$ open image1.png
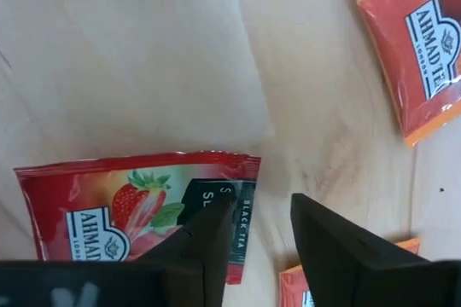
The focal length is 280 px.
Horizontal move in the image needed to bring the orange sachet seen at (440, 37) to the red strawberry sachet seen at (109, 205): left.
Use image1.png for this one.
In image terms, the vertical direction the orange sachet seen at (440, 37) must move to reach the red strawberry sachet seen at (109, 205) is down.
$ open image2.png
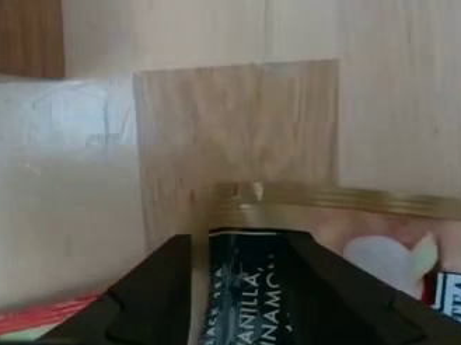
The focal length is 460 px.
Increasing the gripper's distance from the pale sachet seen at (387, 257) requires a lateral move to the left.
